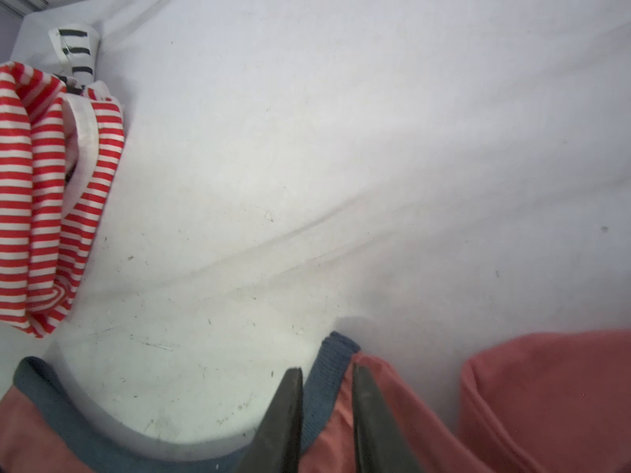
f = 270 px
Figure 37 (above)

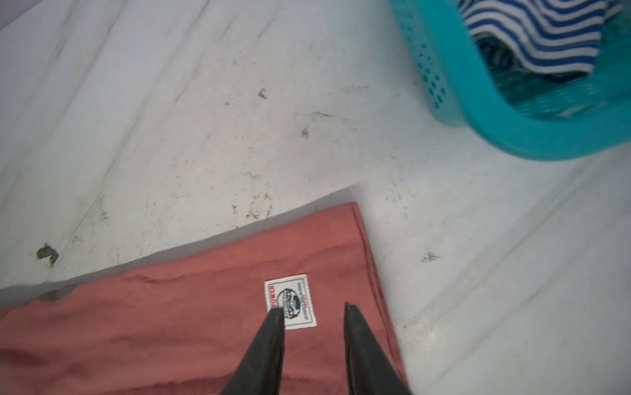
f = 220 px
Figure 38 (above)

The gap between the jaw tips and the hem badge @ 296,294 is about 4.2 in.
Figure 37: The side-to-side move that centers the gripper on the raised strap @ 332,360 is 0.2 in to the right.
